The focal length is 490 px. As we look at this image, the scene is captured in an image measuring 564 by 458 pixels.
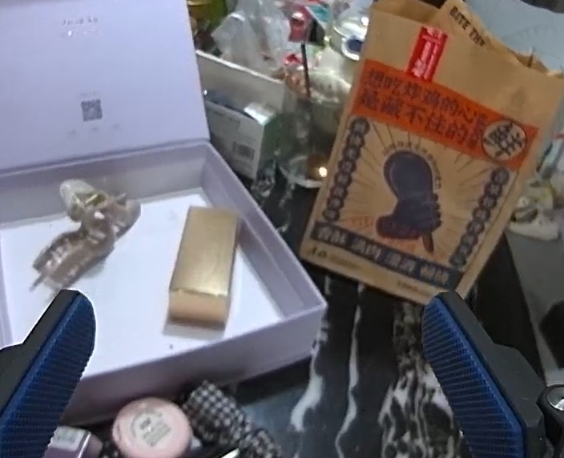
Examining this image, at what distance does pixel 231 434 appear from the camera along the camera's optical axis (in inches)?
11.51

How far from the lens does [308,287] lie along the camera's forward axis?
361mm

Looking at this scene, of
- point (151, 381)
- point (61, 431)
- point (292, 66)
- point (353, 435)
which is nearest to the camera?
point (61, 431)

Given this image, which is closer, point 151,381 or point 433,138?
point 151,381

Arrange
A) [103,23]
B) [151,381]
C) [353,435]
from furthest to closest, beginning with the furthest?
[103,23], [353,435], [151,381]

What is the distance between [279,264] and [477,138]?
0.181 m

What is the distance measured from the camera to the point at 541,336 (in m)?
1.370

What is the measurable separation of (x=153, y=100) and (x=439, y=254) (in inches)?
11.65

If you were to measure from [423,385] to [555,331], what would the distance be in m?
1.203

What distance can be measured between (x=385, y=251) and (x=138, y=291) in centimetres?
20.9

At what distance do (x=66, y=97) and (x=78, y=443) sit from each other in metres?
0.302

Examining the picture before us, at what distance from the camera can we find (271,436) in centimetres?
32.1

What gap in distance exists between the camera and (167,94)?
1.491ft

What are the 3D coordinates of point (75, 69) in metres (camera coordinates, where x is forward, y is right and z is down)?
(0.412, -0.192, -0.144)

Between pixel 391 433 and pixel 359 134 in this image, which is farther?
pixel 359 134

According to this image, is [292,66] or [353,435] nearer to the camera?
[353,435]

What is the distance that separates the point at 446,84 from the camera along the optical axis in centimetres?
32.1

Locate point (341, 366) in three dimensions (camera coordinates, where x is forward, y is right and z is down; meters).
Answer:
(0.376, 0.047, 0.108)

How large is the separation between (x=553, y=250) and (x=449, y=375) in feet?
6.247

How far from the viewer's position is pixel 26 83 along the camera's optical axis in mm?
391

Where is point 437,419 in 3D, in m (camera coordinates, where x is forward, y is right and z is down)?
(0.348, 0.118, 0.149)

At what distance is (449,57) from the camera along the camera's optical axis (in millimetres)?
309

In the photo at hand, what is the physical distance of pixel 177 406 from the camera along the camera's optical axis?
1.055 ft
